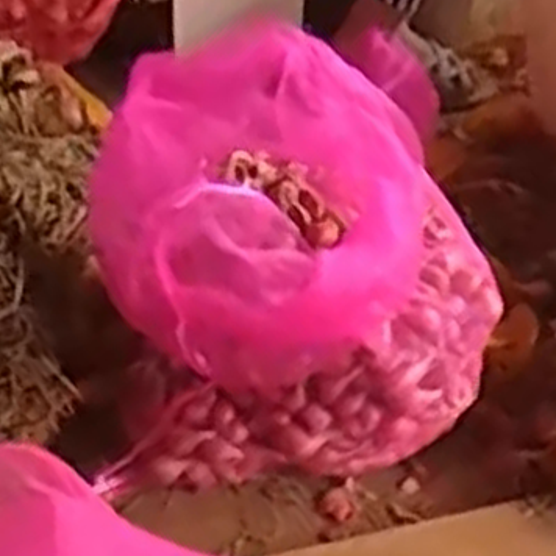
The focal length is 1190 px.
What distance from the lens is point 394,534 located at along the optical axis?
3.493ft

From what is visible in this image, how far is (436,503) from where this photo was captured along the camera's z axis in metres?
1.121

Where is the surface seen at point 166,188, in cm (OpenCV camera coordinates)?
(-10.6, -8.4, 114.8)

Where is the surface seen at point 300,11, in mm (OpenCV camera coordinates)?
(31, -360, 1679)

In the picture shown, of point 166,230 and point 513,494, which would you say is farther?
point 513,494

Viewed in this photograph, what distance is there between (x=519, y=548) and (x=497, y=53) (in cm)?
88.6

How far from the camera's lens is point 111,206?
116.4 cm

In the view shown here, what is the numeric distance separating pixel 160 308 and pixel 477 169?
2.001 ft

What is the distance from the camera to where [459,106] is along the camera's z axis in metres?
1.638

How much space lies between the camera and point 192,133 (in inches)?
45.06

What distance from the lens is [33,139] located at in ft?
4.357

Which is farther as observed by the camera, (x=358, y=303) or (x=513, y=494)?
(x=513, y=494)

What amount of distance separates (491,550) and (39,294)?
50.2cm

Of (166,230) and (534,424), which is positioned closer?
(166,230)

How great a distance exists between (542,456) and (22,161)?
636mm

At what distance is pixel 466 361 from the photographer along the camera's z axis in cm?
109.7

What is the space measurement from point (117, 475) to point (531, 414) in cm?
39.7

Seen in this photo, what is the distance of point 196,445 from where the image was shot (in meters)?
1.082

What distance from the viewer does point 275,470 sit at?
112.6cm

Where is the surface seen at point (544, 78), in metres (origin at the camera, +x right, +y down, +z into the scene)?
(0.347, -0.257, 1.592)

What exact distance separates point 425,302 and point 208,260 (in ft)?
0.636
